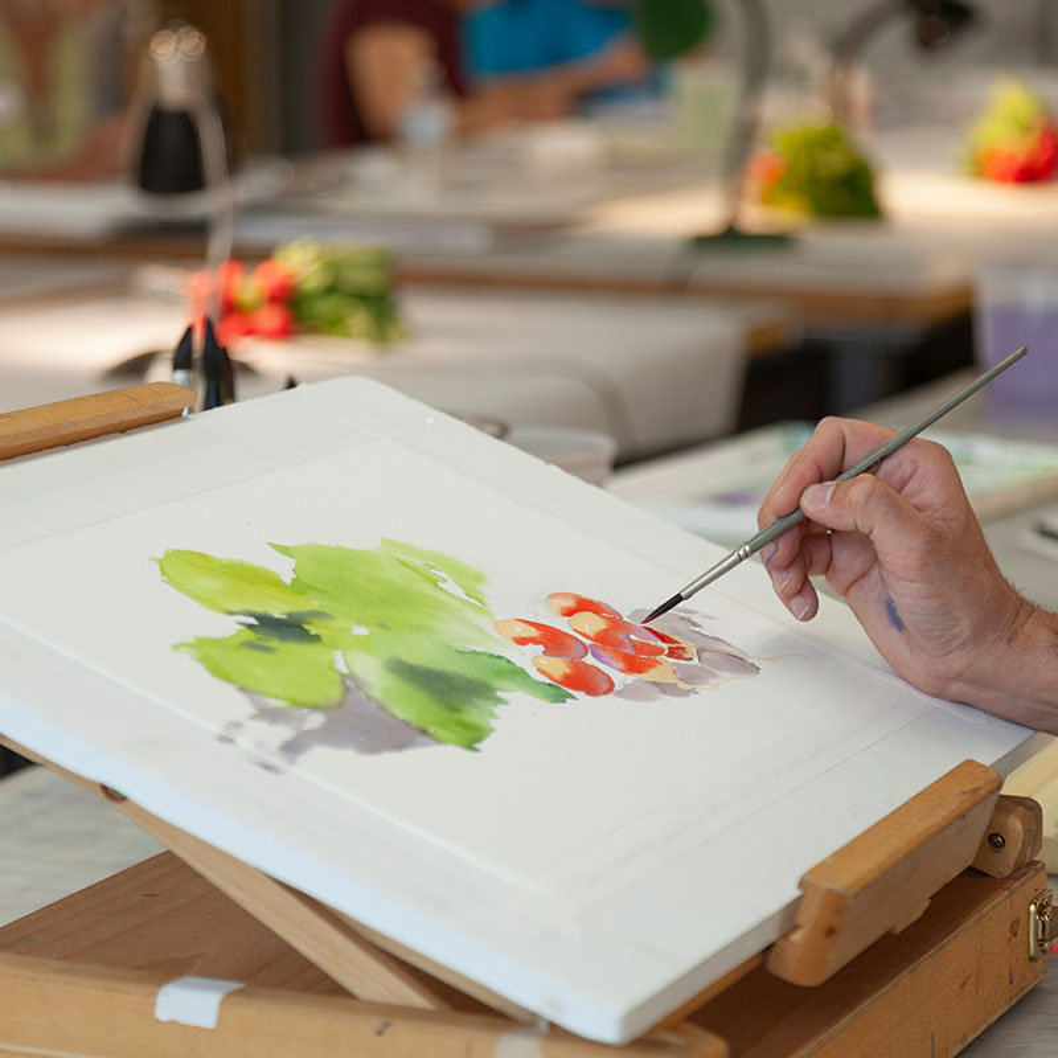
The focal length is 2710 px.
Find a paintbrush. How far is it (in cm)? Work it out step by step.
Location: (845, 475)
Edges: (644, 623), (1025, 348)
Apparent span = sqrt((1025 - 644)^2 + (623 - 348)^2) = 470 px
Actual span: about 20.0 cm
Depth = focal length * actual span / apparent span = 2710 * 20.0 / 470 = 115.3 cm
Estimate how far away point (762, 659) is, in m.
1.13
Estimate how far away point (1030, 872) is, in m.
1.11
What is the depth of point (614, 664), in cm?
108.5
